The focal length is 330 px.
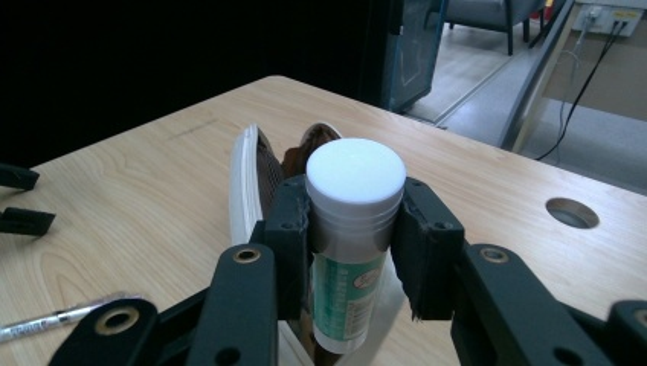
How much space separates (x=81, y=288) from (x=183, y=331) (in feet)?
0.953

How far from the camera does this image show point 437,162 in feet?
1.419

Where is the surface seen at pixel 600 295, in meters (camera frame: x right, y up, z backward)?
(0.235, -0.095, -0.279)

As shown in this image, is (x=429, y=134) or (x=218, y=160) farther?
(x=429, y=134)

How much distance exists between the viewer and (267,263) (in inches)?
2.66

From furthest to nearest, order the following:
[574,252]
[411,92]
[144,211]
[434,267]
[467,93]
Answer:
[467,93], [411,92], [144,211], [574,252], [434,267]

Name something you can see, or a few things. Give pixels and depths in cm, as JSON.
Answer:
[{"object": "green label", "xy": [345, 292], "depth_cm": 9.9}, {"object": "case", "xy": [254, 179], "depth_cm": 22.0}]

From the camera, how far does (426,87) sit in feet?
6.474

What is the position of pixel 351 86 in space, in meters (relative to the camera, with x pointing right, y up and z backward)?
(0.129, 0.430, -1.477)

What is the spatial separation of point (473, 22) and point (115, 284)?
311.7 cm

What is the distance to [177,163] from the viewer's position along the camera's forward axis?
1.410 feet

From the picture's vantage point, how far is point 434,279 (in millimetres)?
76

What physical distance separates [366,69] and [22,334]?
1.428 m

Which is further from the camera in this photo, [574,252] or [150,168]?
[150,168]

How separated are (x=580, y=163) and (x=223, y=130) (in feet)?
5.449

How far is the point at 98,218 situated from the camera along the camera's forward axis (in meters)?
0.351

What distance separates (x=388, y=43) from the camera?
1.387 meters

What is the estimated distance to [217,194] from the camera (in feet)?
1.251
